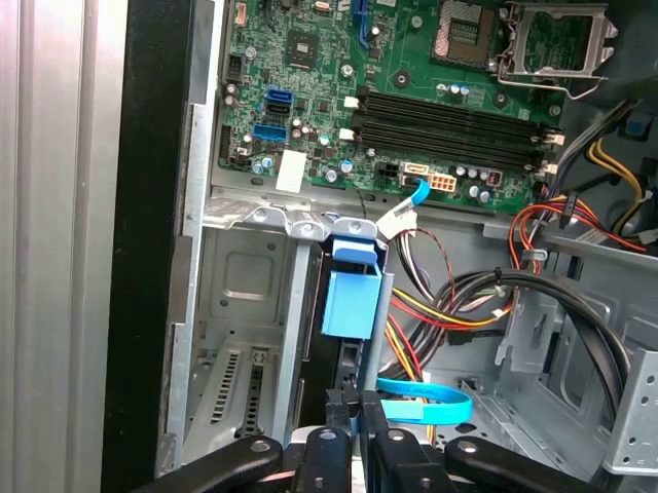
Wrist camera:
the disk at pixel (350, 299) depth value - 16.3 cm.
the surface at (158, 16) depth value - 12.3 cm.
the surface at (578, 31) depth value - 28.9 cm.
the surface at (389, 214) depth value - 25.2 cm.
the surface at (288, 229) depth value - 15.7 cm.
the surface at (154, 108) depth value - 12.7 cm.
